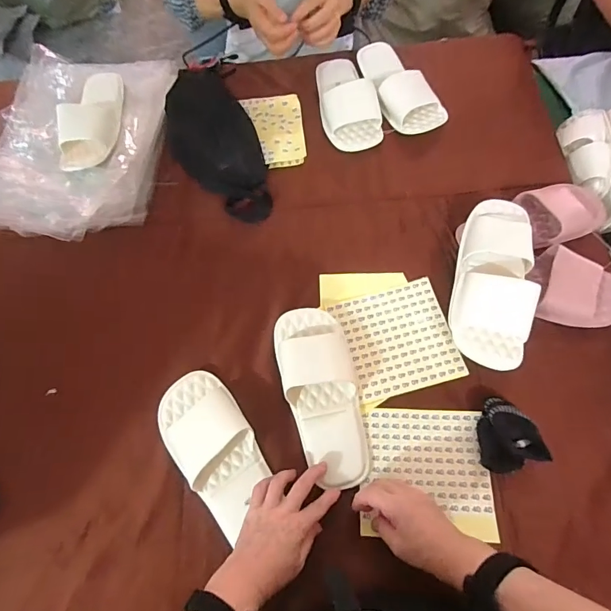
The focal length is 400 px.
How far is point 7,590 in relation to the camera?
0.51 meters

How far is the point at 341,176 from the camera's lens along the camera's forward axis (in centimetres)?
71.4

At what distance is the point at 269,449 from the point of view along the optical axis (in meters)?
0.55

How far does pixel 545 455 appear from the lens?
0.49 m

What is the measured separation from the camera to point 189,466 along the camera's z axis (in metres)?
0.51

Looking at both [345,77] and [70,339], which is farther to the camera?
[345,77]

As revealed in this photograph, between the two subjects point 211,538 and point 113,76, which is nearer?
point 211,538

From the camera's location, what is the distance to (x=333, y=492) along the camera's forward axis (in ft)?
1.64

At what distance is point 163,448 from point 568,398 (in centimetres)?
56.2

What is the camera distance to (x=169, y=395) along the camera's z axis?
55.8 centimetres

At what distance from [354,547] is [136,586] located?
274mm

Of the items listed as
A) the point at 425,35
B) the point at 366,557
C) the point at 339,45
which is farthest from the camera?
the point at 425,35

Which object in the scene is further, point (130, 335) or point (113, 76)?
point (113, 76)

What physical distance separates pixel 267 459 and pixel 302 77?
716mm

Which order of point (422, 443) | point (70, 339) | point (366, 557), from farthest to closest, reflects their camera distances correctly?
point (70, 339) → point (422, 443) → point (366, 557)

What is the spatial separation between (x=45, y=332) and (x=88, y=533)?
0.29m

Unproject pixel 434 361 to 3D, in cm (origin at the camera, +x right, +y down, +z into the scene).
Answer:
(18.8, 8.2, 58.0)

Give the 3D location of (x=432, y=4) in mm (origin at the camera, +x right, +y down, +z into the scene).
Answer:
(493, -1167, 1537)

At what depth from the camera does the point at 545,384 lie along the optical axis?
0.55 m

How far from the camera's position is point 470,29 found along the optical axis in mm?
1630

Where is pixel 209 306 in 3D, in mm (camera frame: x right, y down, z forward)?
(-149, 1, 614)

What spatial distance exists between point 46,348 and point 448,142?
749 mm

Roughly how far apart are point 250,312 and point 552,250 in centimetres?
46.1
